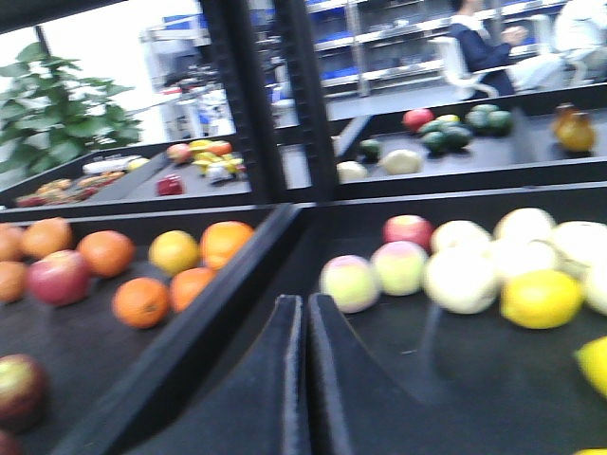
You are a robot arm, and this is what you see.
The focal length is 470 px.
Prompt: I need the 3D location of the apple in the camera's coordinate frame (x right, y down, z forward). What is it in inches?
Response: (-16.2, 4.2, 31.7)

